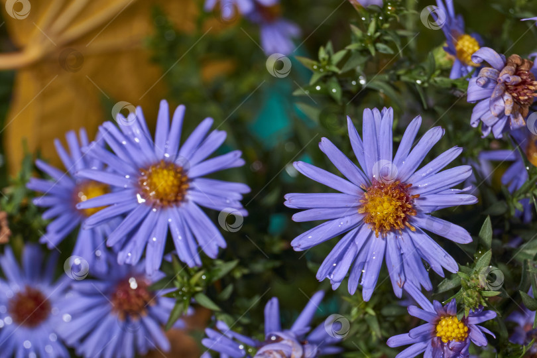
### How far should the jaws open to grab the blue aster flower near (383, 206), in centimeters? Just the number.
3.5

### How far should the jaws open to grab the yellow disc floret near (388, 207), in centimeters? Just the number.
1.0

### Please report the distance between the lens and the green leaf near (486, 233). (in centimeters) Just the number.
13.6

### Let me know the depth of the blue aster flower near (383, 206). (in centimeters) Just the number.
13.9

